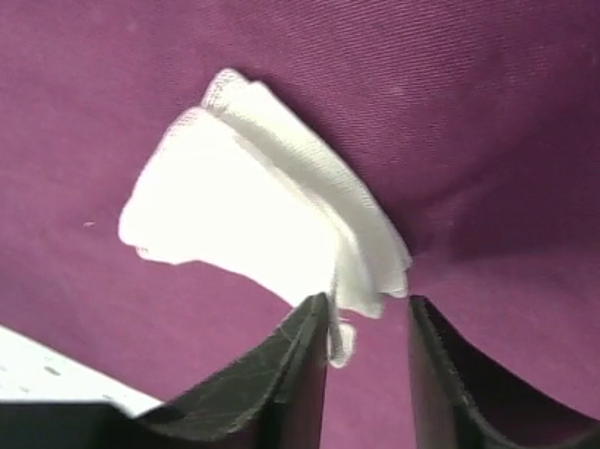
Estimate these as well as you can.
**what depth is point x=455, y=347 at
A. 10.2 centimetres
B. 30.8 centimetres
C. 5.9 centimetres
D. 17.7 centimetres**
A. 10.2 centimetres

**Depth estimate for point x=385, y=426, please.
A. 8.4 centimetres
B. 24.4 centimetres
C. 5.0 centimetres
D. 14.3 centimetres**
B. 24.4 centimetres

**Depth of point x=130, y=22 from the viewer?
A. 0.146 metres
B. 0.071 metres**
A. 0.146 metres

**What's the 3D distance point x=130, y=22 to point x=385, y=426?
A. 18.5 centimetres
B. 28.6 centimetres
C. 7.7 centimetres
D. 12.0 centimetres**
A. 18.5 centimetres

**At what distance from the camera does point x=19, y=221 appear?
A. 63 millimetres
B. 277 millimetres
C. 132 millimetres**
B. 277 millimetres

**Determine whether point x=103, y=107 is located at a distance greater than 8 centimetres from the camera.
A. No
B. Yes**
B. Yes

